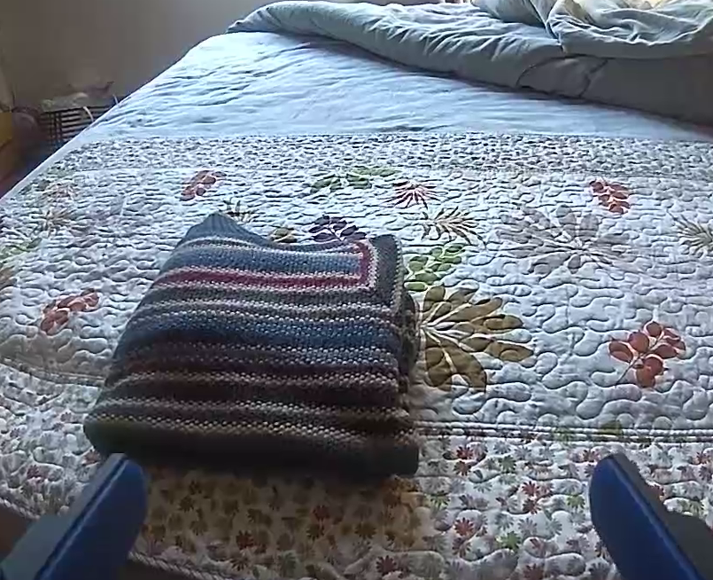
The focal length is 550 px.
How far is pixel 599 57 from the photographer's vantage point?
0.979 meters

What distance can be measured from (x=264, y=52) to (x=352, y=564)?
57.03 inches

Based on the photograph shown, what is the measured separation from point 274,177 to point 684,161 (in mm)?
661

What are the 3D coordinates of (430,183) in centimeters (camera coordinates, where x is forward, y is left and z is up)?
(76.7, -10.5, 15.4)

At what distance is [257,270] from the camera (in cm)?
48.3

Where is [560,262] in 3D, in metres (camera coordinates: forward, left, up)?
(0.570, -0.224, 0.032)

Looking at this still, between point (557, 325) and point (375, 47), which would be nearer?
point (557, 325)

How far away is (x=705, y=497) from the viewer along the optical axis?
0.327 metres

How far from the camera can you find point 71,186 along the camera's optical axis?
2.818 feet

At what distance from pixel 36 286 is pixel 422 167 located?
57.5 centimetres

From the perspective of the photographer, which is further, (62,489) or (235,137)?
(235,137)

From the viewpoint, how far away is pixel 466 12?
1.393 metres

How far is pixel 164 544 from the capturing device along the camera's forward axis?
346 mm

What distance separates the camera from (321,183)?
0.790 metres

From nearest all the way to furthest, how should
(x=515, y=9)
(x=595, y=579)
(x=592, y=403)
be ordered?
(x=595, y=579)
(x=592, y=403)
(x=515, y=9)

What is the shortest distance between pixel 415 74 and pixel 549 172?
0.618 metres

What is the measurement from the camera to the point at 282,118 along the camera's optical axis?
1082 mm

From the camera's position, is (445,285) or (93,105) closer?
(445,285)

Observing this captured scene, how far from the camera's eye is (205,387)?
0.392 metres

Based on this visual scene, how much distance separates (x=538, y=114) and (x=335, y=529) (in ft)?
2.944

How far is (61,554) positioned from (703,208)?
791 millimetres

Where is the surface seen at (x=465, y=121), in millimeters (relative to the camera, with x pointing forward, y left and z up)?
(986, -205, 320)

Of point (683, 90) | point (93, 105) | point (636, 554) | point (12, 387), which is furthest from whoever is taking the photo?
point (93, 105)
